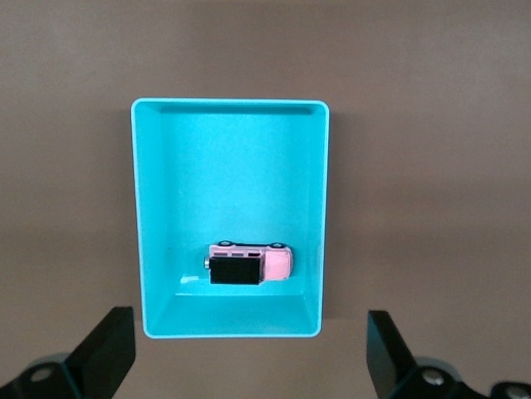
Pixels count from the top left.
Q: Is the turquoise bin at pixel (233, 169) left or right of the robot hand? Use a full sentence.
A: Compared with the jaws, the turquoise bin at pixel (233, 169) is off to the left.
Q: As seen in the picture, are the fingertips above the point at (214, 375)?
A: Yes.
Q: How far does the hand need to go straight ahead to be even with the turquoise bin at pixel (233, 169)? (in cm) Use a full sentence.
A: Ignoring sideways offset, the turquoise bin at pixel (233, 169) is ahead of the fingertips along the gripper's axis by 42.2 cm.
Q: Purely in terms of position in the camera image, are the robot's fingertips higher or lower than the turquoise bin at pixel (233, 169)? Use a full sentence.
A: In the camera image, the robot's fingertips appear lower than the turquoise bin at pixel (233, 169).
